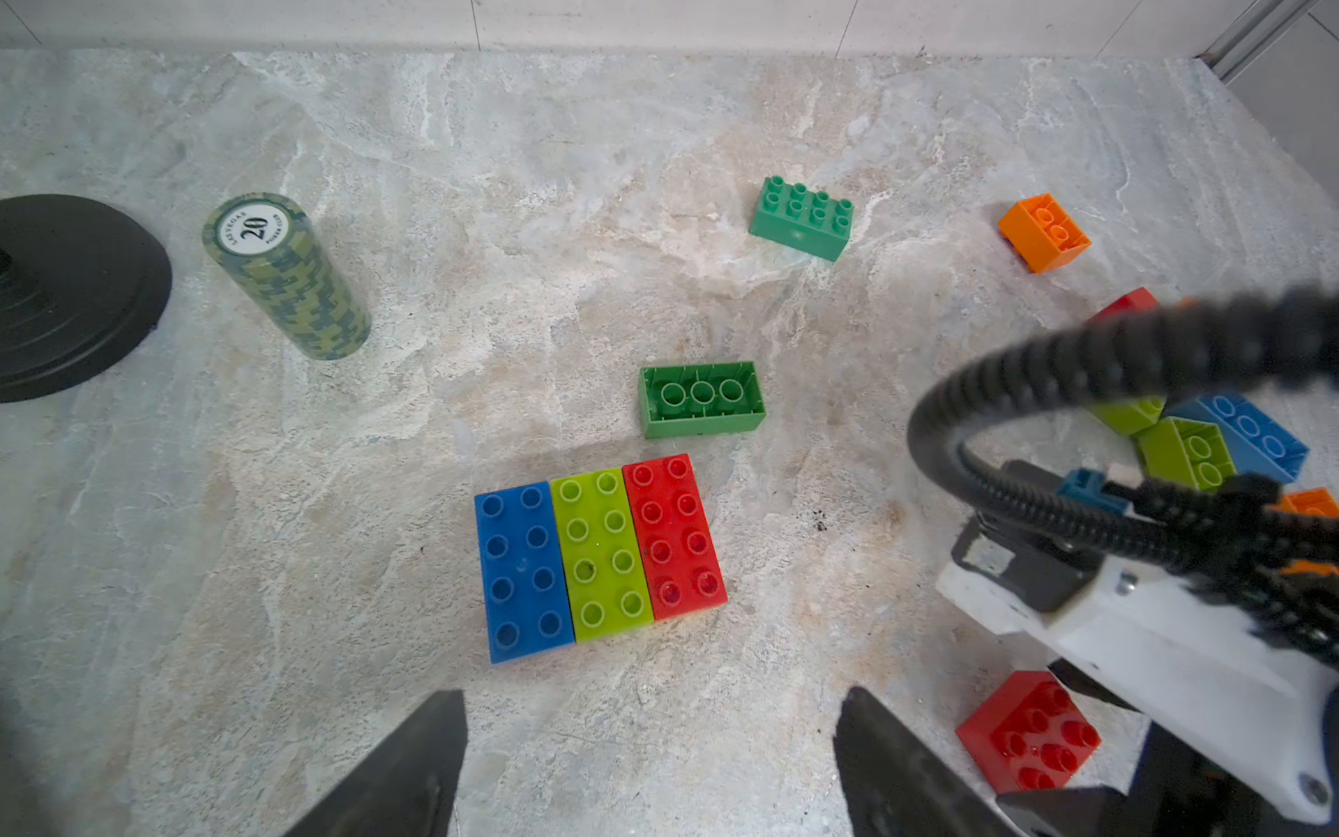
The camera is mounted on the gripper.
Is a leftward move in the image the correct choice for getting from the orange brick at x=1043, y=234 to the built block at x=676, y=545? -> yes
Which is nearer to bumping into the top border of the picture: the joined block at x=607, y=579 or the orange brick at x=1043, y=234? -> the orange brick
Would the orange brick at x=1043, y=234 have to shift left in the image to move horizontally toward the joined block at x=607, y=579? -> yes
